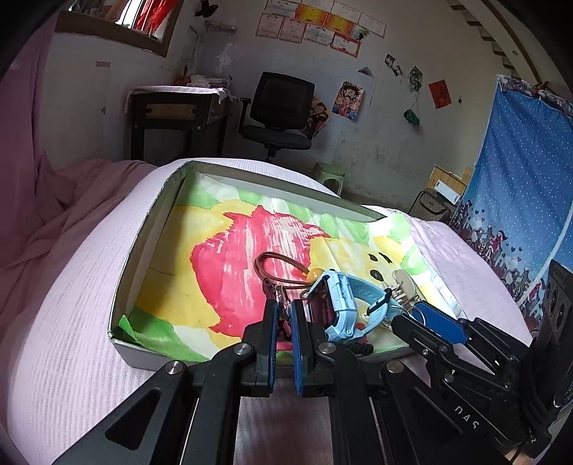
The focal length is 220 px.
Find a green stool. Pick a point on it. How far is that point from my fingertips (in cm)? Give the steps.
Where the fingertips would meet: at (282, 307), depth ≈ 13.1 cm
Green stool: at (328, 177), depth ≈ 170.7 cm
Forward = object depth − fingertip depth = 170.7 − 13.1 = 157.6 cm
Right of the fingertips ≈ 36.9 cm
Down from the fingertips ≈ -62.1 cm
Distance = √(forward² + right² + down²) = √(157.6² + 36.9² + (-62.1)²) = 173.4 cm
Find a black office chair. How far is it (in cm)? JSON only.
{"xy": [279, 111], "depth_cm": 148.0}
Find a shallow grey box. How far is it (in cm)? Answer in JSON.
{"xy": [143, 229], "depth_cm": 13.2}
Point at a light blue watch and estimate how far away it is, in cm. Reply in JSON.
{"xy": [340, 304], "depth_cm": 12.4}
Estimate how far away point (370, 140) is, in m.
1.936
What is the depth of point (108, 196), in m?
0.423
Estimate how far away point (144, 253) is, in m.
0.132
